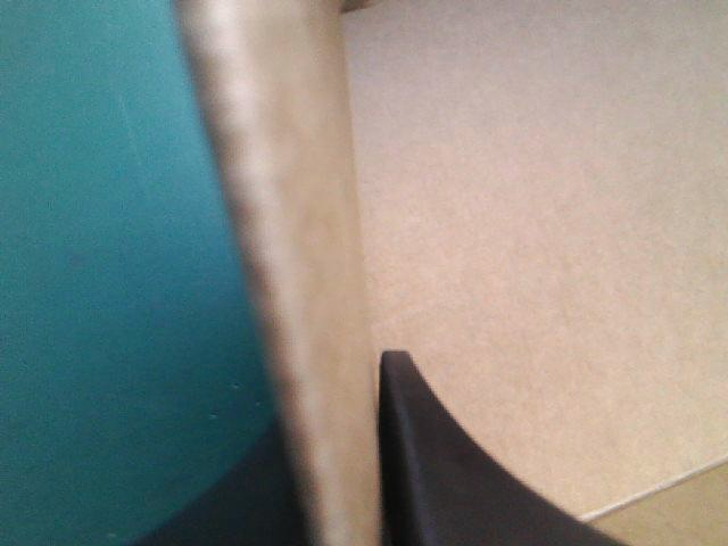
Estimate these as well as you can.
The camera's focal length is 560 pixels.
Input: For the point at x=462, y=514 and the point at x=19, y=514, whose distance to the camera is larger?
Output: The point at x=19, y=514.
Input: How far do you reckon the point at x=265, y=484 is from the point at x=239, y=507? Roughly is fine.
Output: 6 mm.
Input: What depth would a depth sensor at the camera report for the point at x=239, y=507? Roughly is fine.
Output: 65 mm.
